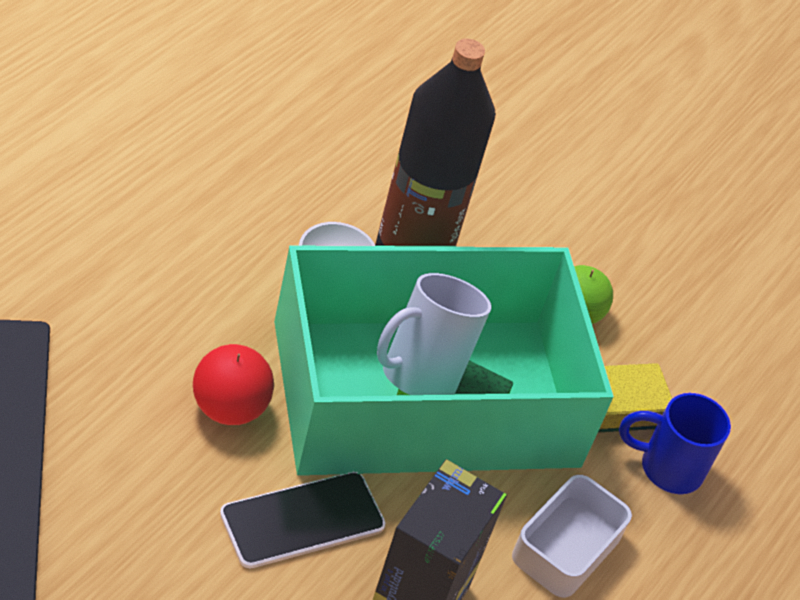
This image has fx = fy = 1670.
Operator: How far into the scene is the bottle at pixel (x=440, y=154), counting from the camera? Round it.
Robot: 1.7 m
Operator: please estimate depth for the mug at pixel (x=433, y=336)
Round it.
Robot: 1.6 m
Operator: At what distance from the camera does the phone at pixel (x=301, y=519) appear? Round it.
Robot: 1.6 m
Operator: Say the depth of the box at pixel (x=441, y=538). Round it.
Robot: 1.5 m
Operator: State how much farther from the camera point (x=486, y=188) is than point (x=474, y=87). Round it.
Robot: 0.3 m
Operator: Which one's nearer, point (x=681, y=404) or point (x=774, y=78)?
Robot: point (x=681, y=404)
